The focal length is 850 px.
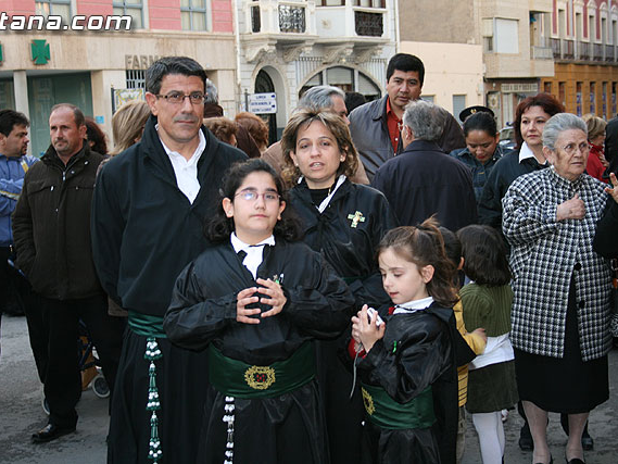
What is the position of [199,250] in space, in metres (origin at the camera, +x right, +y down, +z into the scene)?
(-0.52, 0.09, 4.00)

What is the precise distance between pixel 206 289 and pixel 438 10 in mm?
36882

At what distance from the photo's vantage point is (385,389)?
3714mm

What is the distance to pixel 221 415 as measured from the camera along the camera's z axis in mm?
3540

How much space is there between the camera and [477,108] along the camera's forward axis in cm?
807

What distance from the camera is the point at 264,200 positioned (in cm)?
359

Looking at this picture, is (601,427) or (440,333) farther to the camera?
(601,427)

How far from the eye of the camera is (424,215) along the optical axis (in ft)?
17.7

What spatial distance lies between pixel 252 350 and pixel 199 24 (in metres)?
24.6

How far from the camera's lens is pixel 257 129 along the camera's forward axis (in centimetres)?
811

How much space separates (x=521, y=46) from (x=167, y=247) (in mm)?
40762

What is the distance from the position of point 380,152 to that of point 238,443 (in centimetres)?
358

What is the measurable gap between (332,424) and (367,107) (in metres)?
3.43

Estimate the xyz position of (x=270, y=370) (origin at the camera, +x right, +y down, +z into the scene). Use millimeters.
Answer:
(-157, 568, 3501)

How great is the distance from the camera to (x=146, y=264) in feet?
12.9

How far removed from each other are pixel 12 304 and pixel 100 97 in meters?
15.5

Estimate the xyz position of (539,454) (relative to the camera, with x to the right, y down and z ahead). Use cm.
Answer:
(135, 130, 499)

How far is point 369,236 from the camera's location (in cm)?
411

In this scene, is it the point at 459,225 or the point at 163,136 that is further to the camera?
the point at 459,225

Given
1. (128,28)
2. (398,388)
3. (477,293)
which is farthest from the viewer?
(128,28)

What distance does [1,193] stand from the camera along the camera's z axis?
6656 millimetres

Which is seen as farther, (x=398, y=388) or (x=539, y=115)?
(x=539, y=115)

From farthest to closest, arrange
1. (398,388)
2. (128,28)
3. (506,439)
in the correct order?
(128,28) > (506,439) > (398,388)
